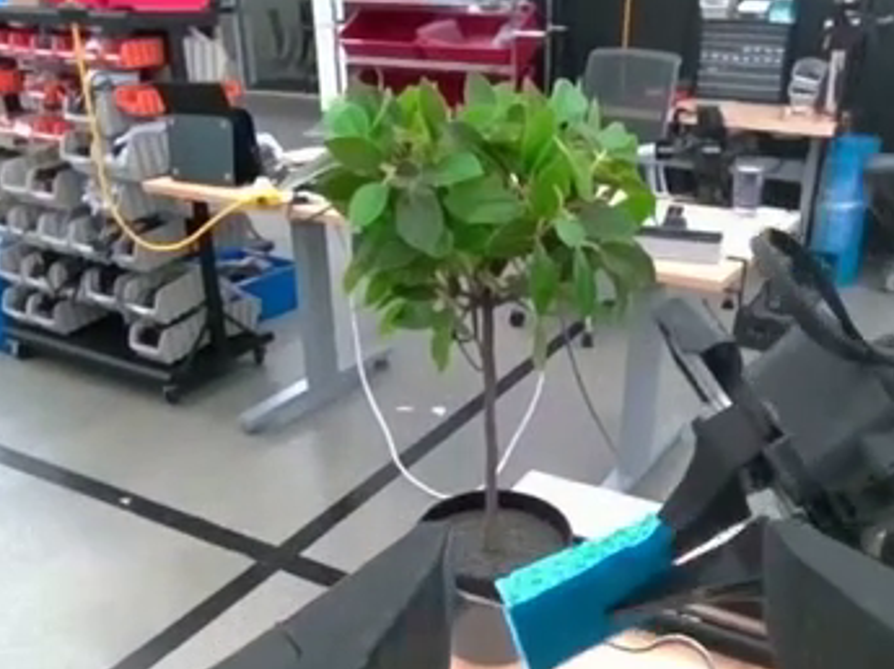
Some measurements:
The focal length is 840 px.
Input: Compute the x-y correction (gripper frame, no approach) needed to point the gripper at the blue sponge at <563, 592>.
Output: 0.1 in left; 4.2 in down
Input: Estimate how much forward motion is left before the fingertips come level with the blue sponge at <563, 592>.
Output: about 6.6 in
